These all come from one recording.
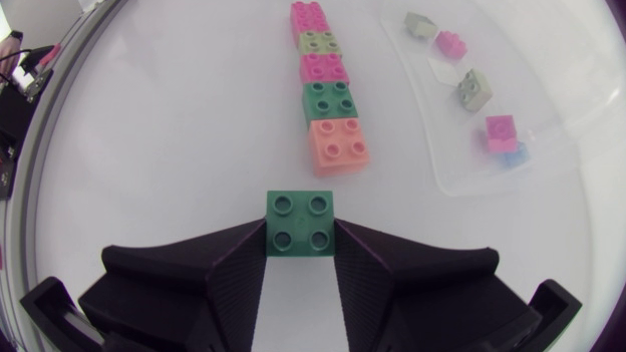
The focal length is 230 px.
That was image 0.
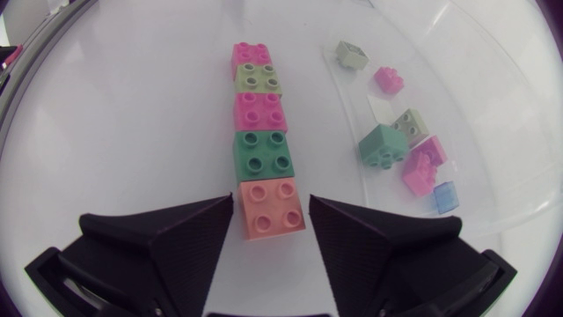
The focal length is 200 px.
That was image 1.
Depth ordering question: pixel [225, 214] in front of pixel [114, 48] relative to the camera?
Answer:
yes
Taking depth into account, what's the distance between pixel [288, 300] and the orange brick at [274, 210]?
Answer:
~6.1 cm
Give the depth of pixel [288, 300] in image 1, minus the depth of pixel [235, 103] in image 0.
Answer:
-6.4 cm
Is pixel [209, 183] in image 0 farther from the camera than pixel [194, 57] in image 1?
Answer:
no
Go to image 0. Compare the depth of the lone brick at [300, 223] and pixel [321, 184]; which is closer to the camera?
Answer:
the lone brick at [300, 223]
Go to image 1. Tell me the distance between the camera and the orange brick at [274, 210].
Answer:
~10.3 cm
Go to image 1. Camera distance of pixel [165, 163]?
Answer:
~11.7 cm
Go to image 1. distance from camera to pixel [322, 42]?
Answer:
~24.7 cm
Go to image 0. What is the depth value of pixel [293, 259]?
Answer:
~12.7 cm
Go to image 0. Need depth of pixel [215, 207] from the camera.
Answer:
~13.1 cm
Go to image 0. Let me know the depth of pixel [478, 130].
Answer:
~18.8 cm
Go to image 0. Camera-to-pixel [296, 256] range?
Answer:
~9.4 cm
